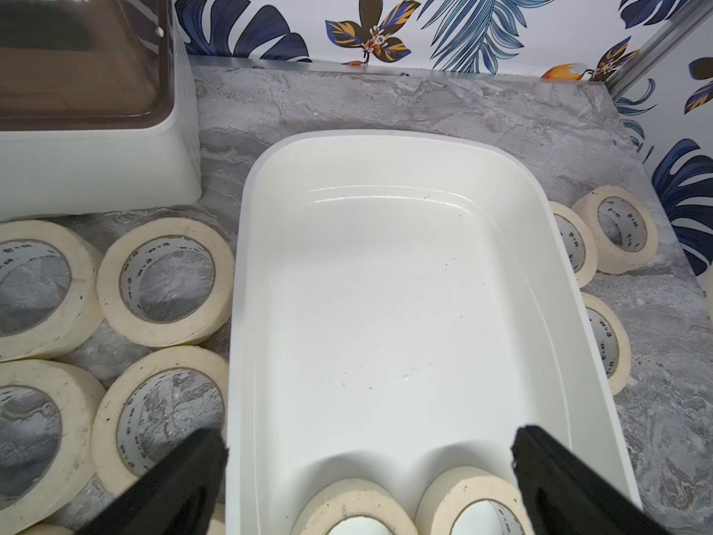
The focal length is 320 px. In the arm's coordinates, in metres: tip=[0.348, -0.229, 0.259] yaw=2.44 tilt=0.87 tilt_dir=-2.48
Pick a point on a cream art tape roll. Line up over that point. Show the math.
Cream art tape roll: pixel (7, 240)
Where the gripper would land: (311, 415)
Offset right in the picture ≈ -0.272 m
Offset up in the picture ≈ 0.135 m
Picture right, in the arm's axes = (cos(yaw), sin(yaw)) = (cos(2.44), sin(2.44)) = (-0.764, 0.645)
Picture up, in the arm's axes = (-sin(yaw), cos(yaw)) = (-0.645, -0.764)
Move = offset right × picture right + offset up × picture up = -0.272 × (-0.764, 0.645) + 0.135 × (-0.645, -0.764) = (0.121, -0.279) m
Target = tip + move = (0.348, -0.229) + (0.121, -0.279) = (0.469, -0.508) m
Length of the move = √(0.121² + (-0.279)²) = 0.304 m
Lined up already (within 0.02 m)? 0.304 ≥ 0.02, so no
